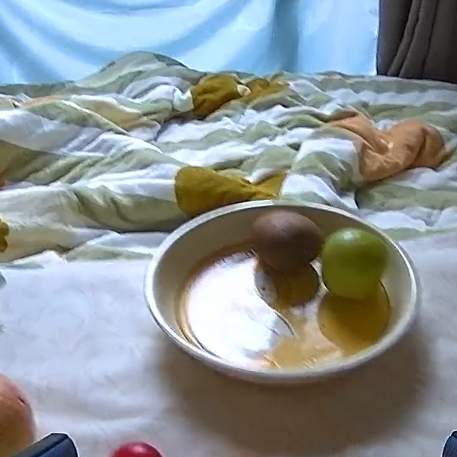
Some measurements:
- Going from the green fruit at (x=354, y=255) to the brown kiwi at (x=286, y=239), what are the camera-frame left/right, up/down and forward/back distances? Give it in metres.
- Left 0.047m, up 0.015m, forward 0.030m.
- Does the width of the green fruit at (x=354, y=255) fall short of 0.06m? Reply YES or NO.
- YES.
